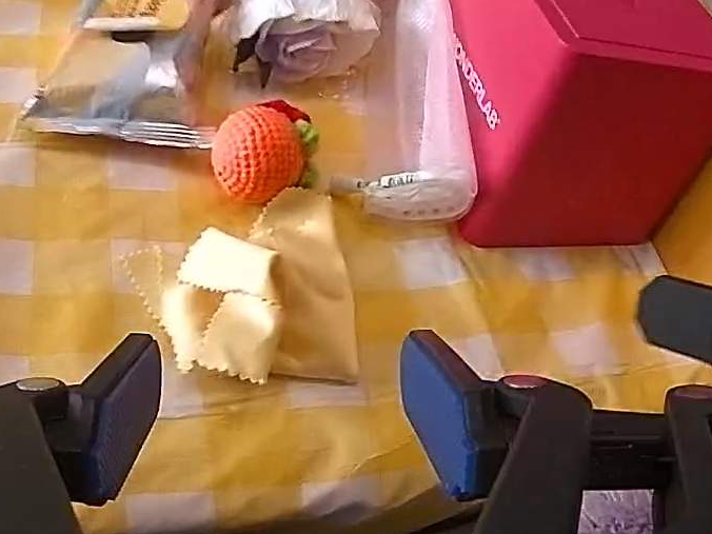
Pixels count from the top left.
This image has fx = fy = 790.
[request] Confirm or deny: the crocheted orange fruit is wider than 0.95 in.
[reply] yes
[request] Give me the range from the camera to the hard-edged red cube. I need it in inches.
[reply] Roughly 12 in.
